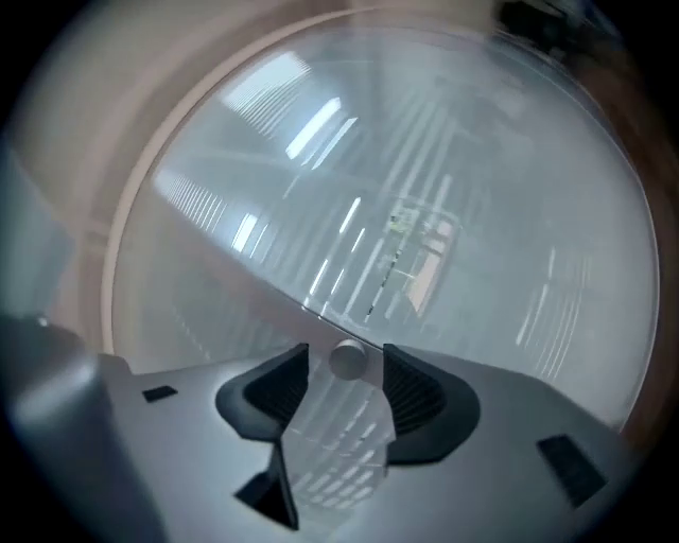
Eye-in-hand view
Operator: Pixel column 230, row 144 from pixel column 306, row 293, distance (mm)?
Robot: 381
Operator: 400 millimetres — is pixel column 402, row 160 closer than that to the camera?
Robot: Yes.
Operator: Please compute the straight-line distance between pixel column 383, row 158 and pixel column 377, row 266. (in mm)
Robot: 138
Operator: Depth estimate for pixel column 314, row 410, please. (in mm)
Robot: 152
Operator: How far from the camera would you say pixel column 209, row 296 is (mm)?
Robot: 212
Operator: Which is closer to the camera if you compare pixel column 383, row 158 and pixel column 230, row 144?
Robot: pixel column 383, row 158
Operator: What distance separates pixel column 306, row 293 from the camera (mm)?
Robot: 165
